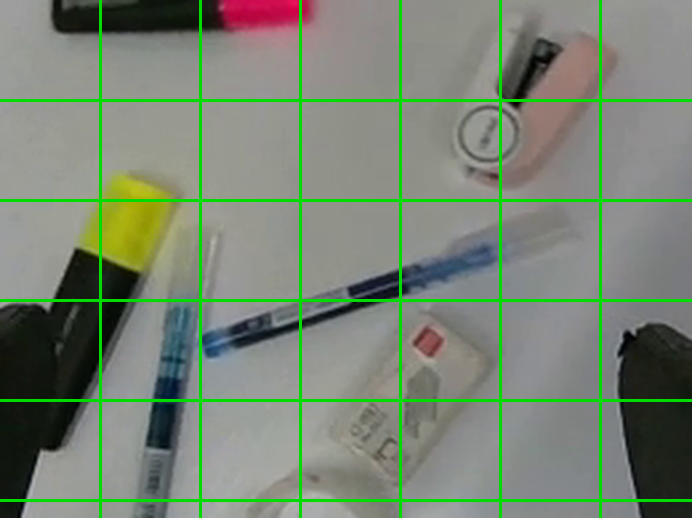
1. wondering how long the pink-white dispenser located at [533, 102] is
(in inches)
about 2.4 inches
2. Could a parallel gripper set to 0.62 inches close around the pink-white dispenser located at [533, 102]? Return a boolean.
false
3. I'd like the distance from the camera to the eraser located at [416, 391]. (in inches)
about 14.2 inches
